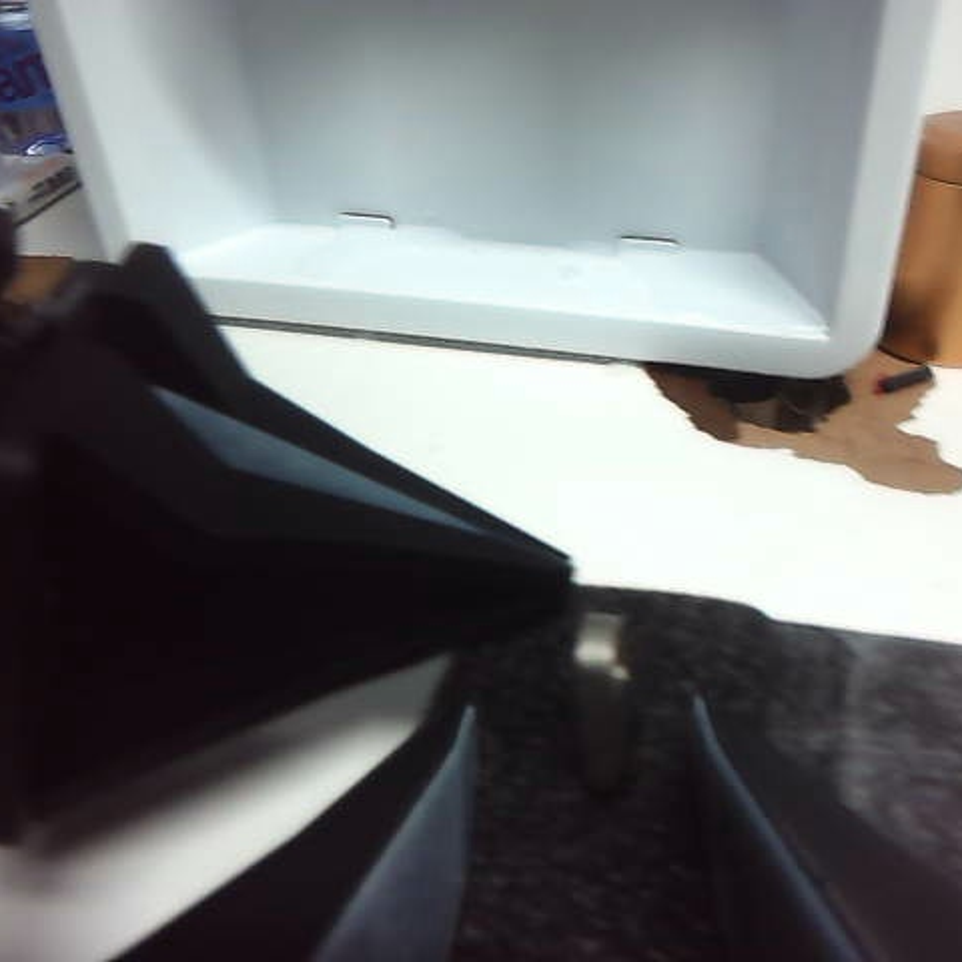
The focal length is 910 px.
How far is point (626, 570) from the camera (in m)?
0.208
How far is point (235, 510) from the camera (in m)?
0.113
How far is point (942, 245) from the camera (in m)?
0.252
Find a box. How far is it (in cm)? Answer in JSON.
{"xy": [612, 179], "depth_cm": 28.6}
